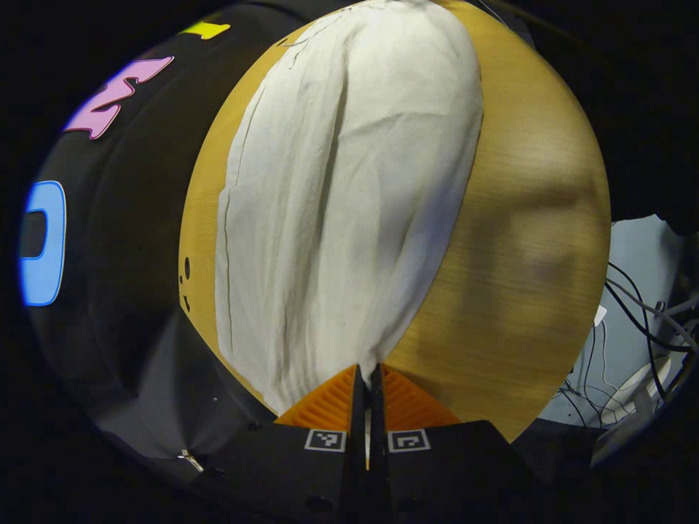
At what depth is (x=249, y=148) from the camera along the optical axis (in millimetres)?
266

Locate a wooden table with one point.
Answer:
[523,255]

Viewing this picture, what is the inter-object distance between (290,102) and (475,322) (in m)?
0.305

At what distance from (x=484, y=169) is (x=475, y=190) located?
0.053ft

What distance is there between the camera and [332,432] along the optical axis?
0.068 meters

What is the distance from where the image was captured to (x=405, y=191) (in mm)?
132

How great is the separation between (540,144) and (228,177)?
37.0cm

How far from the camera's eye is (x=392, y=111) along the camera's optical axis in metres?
0.134

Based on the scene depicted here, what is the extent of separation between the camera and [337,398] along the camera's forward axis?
10.6 centimetres

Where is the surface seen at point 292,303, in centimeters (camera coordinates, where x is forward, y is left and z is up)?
(19.1, 4.9, -3.9)

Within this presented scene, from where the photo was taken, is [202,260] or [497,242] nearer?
[497,242]

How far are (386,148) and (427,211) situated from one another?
2.37 inches

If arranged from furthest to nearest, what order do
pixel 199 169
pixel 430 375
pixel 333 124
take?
pixel 199 169 > pixel 333 124 > pixel 430 375

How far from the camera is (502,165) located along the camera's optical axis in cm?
9.8

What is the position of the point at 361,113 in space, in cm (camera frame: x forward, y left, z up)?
(15.2, -0.7, 13.5)

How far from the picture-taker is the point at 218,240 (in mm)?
310

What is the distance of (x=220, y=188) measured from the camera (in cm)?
33.4

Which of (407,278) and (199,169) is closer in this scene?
(407,278)
